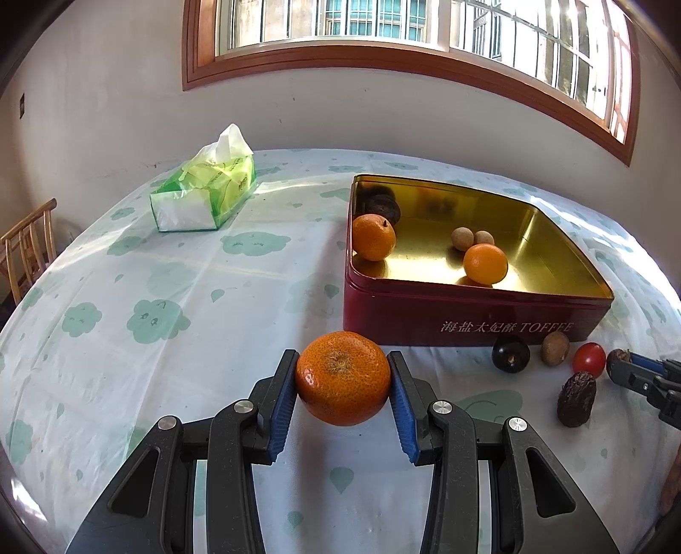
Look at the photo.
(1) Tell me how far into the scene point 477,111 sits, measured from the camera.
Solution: 50.4 cm from the camera.
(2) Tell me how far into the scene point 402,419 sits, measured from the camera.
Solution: 8.5 cm from the camera.
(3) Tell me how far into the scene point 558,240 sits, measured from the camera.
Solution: 21.5 cm from the camera.
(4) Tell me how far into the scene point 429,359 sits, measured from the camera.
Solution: 15.5 cm from the camera.
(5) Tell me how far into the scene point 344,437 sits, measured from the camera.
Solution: 11.8 cm from the camera.
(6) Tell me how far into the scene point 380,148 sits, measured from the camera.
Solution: 62.6 cm from the camera.
